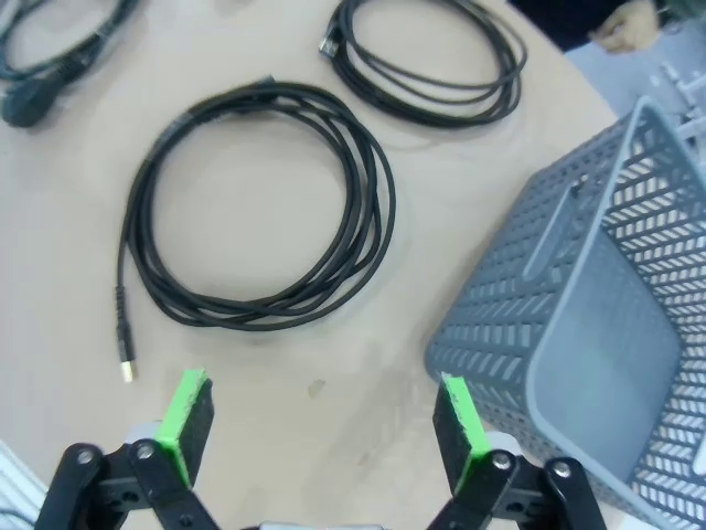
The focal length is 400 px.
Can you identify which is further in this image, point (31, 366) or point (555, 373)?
point (555, 373)

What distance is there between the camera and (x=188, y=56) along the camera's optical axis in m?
0.249

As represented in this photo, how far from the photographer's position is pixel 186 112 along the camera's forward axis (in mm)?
225

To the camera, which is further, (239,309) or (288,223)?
(288,223)

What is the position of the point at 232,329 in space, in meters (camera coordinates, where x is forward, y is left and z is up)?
(0.239, 0.075, -0.034)

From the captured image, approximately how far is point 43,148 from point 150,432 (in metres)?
0.246

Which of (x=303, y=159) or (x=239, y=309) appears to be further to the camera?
(x=303, y=159)

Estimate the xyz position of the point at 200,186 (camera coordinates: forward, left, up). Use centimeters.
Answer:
(24.3, 9.9, 5.8)

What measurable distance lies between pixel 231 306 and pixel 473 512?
7.36 inches

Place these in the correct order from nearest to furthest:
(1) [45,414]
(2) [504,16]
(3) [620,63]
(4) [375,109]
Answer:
(1) [45,414] → (4) [375,109] → (2) [504,16] → (3) [620,63]

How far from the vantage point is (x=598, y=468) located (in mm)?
150

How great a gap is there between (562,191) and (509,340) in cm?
11.6

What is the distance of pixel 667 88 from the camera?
1717 mm

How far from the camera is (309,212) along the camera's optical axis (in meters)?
0.259

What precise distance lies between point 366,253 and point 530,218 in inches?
4.48

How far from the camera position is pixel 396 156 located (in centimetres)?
27.8

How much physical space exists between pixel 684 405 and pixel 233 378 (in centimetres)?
42.7

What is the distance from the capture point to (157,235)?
23.4cm

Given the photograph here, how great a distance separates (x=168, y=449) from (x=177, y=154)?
0.680 feet

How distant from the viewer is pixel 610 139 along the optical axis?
0.201m

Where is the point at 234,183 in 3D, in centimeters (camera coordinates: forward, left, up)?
(24.9, 7.7, 5.9)

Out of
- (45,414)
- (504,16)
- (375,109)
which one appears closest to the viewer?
(45,414)

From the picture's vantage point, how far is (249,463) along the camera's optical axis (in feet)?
0.760
